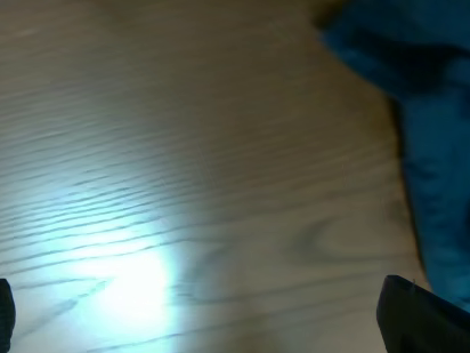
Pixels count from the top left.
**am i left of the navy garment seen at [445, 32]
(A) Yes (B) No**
A

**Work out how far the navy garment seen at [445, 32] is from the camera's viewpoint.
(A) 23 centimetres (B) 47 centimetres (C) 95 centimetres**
A

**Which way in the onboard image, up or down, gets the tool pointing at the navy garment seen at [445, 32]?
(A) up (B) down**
A

